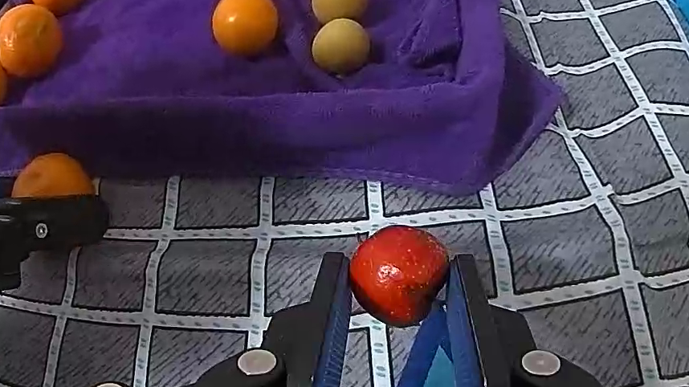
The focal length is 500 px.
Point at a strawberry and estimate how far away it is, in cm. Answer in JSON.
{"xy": [397, 273], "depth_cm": 10.5}
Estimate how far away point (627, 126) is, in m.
0.196
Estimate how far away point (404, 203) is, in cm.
18.1
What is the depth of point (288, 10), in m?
0.244
